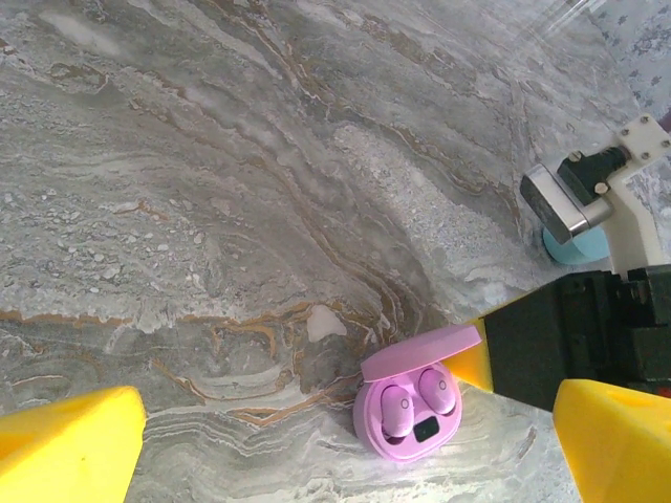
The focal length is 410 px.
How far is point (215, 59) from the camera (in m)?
0.23
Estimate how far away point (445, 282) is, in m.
0.26
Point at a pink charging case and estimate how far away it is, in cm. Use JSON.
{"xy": [409, 385], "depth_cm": 19.2}
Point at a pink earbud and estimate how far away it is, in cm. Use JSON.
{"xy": [436, 393], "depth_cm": 19.5}
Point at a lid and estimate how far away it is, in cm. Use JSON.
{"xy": [409, 355], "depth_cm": 17.3}
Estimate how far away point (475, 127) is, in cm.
33.7
